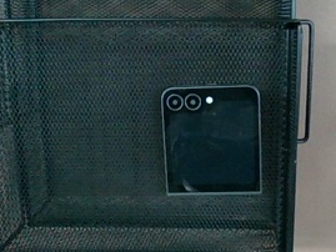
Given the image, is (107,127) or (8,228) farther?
(107,127)

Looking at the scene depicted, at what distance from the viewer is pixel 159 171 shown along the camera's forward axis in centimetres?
50.7

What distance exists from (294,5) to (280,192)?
146 millimetres

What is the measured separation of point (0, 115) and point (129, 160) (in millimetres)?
141

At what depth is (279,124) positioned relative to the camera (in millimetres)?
370

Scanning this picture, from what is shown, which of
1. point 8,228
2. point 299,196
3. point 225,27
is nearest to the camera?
point 225,27

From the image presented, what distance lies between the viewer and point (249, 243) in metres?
0.422

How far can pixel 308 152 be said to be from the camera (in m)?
0.490

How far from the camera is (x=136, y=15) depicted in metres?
0.481

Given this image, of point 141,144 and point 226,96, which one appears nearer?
point 226,96

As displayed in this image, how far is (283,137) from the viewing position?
1.193 ft

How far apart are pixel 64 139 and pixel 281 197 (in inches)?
9.53

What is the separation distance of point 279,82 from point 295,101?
0.093 ft

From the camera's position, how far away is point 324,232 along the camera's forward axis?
50.7 centimetres

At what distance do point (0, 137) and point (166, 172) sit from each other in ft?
0.501

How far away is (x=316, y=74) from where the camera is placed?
1.546 feet

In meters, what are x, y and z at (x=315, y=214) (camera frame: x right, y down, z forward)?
(0.157, 0.094, 0.504)

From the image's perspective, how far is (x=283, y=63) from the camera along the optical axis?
35.6 centimetres

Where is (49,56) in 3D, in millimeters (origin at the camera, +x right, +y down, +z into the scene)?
(-117, -69, 494)

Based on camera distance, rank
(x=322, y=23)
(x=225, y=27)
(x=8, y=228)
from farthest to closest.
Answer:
1. (x=322, y=23)
2. (x=8, y=228)
3. (x=225, y=27)

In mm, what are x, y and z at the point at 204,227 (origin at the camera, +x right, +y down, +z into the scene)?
(35, 96, 459)

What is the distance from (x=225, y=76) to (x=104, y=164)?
7.89 inches

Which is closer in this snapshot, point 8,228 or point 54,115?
point 8,228
